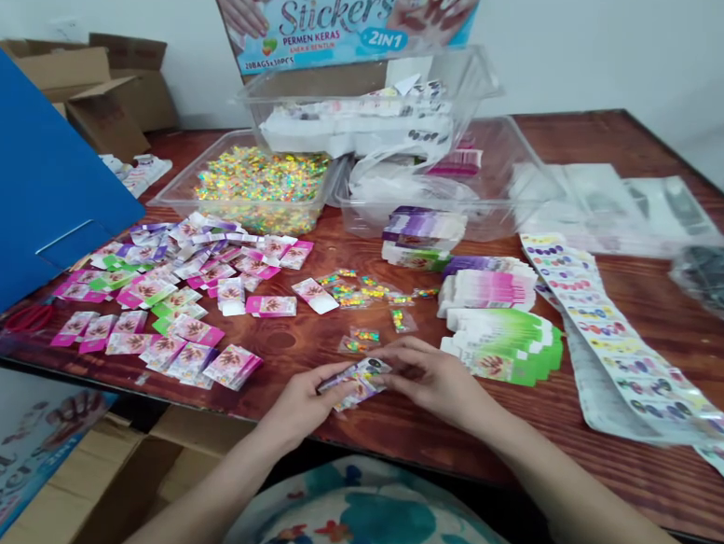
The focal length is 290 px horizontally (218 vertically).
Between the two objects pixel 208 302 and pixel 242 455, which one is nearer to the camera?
pixel 242 455

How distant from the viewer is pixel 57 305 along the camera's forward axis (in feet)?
1.49

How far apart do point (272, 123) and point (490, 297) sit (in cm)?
57.4

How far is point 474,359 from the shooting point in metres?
0.42

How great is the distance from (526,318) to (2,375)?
84.0cm

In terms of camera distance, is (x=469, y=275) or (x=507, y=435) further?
(x=469, y=275)

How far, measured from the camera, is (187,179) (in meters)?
0.58

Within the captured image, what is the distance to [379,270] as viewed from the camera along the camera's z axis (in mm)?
550

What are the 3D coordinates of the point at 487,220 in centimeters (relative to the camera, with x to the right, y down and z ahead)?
(21.8, -12.4, 61.5)

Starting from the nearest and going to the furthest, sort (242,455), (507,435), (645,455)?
1. (242,455)
2. (507,435)
3. (645,455)

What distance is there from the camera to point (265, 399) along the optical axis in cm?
36.9

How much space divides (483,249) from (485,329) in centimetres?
24.4

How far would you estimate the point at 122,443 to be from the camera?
565mm

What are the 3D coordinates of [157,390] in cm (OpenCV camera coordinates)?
(-29.0, 22.8, 36.1)

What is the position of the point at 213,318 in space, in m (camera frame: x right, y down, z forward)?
(-0.254, 0.105, 0.457)

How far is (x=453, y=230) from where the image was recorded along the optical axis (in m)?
0.47

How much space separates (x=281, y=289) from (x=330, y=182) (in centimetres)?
27.8

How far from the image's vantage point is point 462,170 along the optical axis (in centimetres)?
71.3

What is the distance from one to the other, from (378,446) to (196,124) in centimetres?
156.3

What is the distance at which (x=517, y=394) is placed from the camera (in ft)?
1.34

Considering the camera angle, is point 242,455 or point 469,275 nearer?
point 242,455

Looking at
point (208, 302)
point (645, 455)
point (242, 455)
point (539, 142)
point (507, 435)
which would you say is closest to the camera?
point (242, 455)

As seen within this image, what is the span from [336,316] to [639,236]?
557 mm
